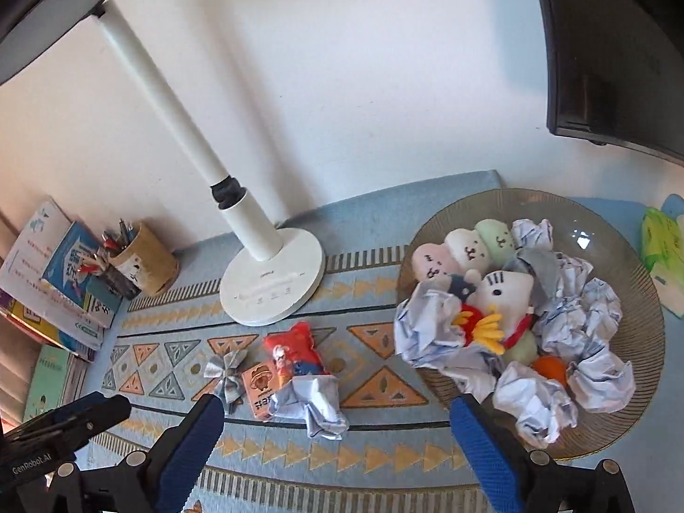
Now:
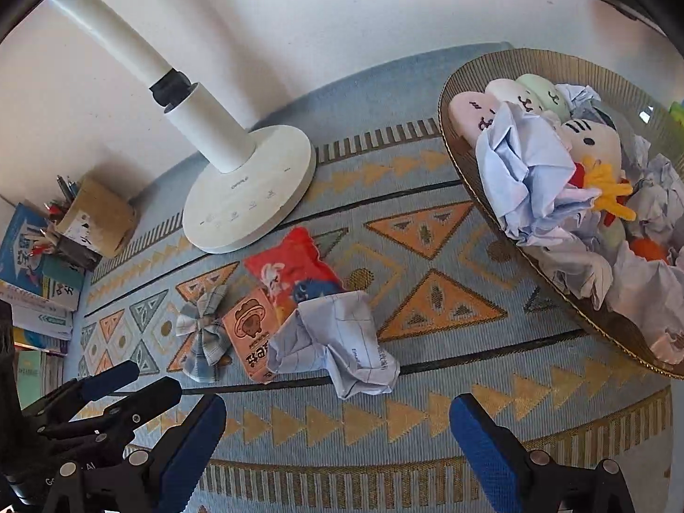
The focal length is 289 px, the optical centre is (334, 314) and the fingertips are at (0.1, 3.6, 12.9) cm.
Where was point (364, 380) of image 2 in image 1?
[326, 429]
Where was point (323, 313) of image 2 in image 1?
[306, 385]
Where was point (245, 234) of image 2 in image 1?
[266, 317]
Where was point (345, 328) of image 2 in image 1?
[318, 396]
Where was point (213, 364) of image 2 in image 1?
[229, 402]
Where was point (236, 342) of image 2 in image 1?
[250, 391]
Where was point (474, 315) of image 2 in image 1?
[406, 400]
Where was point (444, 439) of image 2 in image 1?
[373, 475]
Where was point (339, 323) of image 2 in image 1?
[315, 393]
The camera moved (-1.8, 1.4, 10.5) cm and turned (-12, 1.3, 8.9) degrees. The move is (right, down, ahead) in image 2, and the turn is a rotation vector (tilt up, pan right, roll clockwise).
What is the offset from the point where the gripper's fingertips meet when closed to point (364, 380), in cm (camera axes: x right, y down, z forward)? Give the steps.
In image 1: (326, 429)
Lens distortion: small
With the camera's turn undone = (326, 429) rotated by (12, -1.3, -8.9) degrees = (332, 364)
Shift in x = 332 − 364 = -32 px
Pixels from centre = 332 − 334 = -2 px
Depth = (focal length × move right − pixels from centre × move ahead) / shift = (289 × (-1.8) − (-2) × 10.5) / (-32) = (-520.2 − (-21)) / (-32) = -499.2 / (-32) = 15.6 cm
Right of the camera ≈ 1.7 cm
Down from the camera ≈ 3.7 cm
Offset = (right, down, depth) − fingertips = (1.7, 3.7, 15.6) − (0.1, 3.6, 12.9) = (1.6, 0.1, 2.7) cm
If I closed now, would that point be between the fingertips? no
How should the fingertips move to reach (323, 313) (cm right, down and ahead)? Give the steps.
In image 1: (306, 385)
Lens distortion: small
With the camera's turn undone = (306, 385) rotated by (12, -1.3, -8.9) degrees = (307, 327)
Shift in x = 307 − 323 = -16 px
Pixels from centre = 307 − 334 = -27 px
Depth = (focal length × move right − pixels from centre × move ahead) / shift = (289 × (-1.8) − (-27) × 10.5) / (-16) = (-520.2 − (-283.5)) / (-16) = -236.7 / (-16) = 14.8 cm
Right of the camera = (x − centre x) × depth / focal length = (323 − 334) × 14.8 / 289 = -0.6 cm
Down from the camera = (y − centre y) × depth / focal length = (313 − 314) × 14.8 / 289 = -0.1 cm
Offset = (right, down, depth) − fingertips = (-0.6, -0.1, 14.8) − (0.1, 3.6, 12.9) = (-0.7, -3.7, 1.9) cm
If I closed now, would that point be between the fingertips? no
